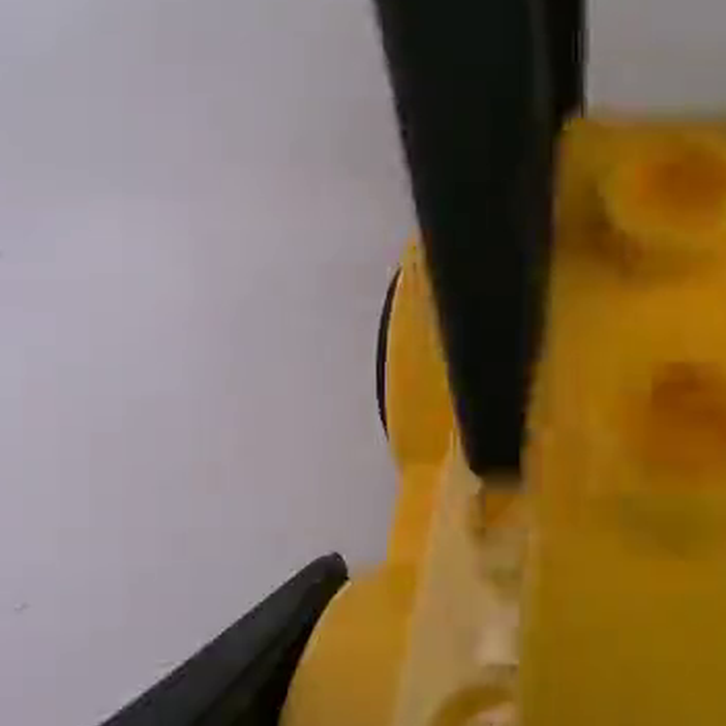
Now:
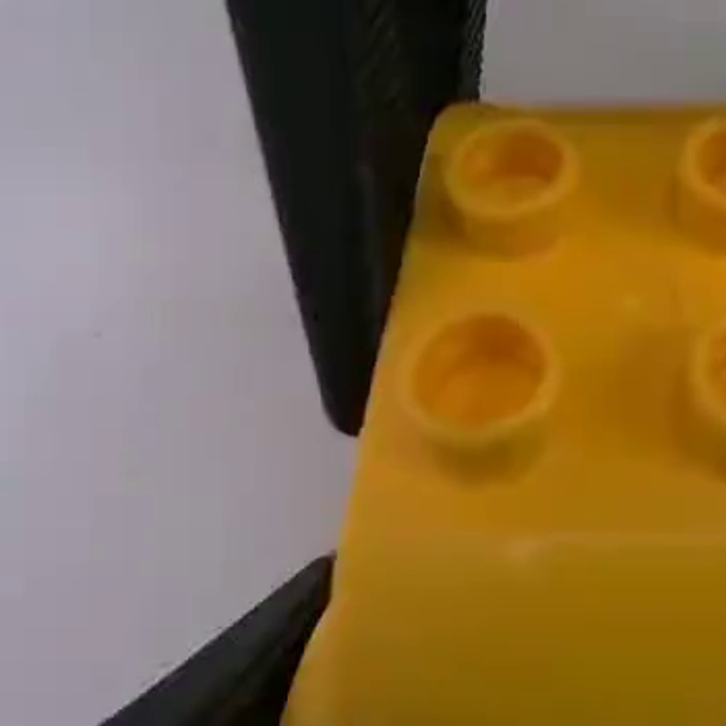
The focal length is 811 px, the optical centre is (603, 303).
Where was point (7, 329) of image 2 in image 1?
[57, 339]
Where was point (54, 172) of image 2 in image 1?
[100, 184]
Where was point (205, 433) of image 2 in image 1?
[251, 441]
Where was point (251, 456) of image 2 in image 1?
[295, 464]
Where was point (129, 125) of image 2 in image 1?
[171, 137]
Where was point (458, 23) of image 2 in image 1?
moved
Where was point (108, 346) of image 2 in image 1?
[155, 355]
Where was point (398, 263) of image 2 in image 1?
moved
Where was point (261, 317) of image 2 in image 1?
[303, 327]
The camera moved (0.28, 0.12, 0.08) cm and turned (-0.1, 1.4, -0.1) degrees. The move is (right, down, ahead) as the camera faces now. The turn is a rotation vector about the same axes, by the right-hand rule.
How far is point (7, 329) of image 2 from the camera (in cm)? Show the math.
In image 1: (57, 339)
Lens distortion: too large to triangulate
Depth by eye ≈ 12.8 cm
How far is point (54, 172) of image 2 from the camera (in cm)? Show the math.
In image 1: (100, 184)
Lens distortion: too large to triangulate
Depth by eye ≈ 14.6 cm
